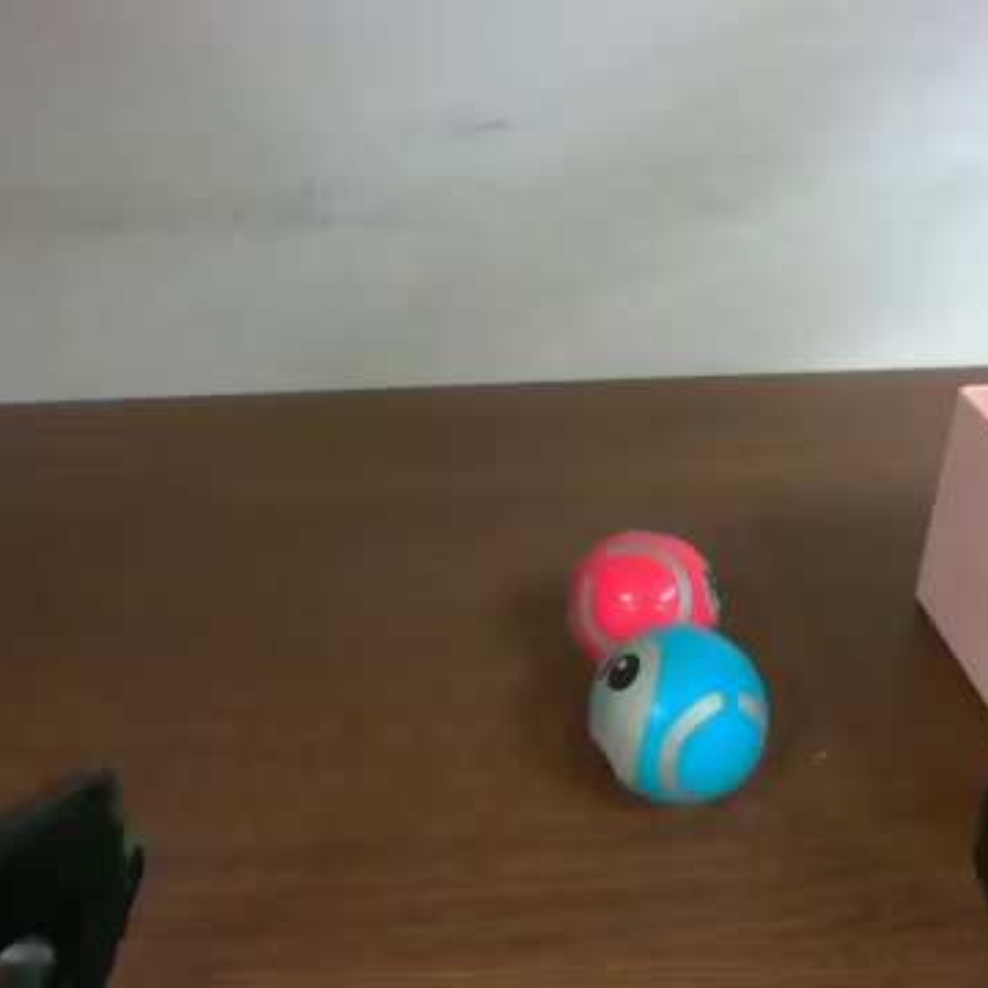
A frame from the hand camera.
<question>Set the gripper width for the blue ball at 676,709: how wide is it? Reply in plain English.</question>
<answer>About 5.6 cm, judging by the image.</answer>
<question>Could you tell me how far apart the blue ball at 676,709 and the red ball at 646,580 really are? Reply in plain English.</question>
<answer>Close to 6.5 cm.</answer>
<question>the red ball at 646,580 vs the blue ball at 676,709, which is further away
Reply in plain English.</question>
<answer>Looks like the red ball.</answer>
